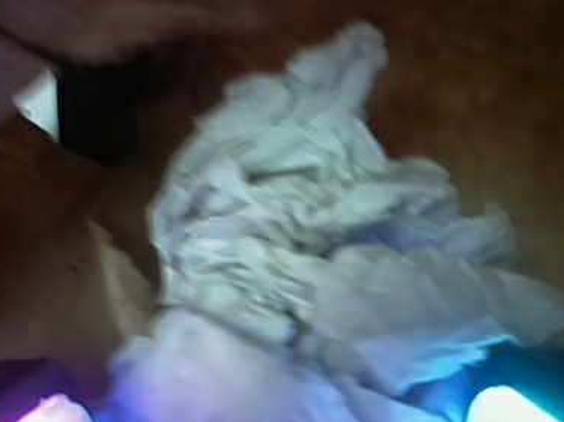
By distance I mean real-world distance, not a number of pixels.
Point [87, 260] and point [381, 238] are 6.7 centimeters apart.
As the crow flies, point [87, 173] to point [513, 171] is 8.8 centimeters.
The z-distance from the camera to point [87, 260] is 10.2 centimeters.
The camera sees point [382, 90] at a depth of 9.8 centimeters.
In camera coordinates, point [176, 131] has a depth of 9.9 centimeters.
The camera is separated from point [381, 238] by 6.1 centimeters.
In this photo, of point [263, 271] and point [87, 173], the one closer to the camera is point [263, 271].
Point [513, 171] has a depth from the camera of 10.0 centimeters.
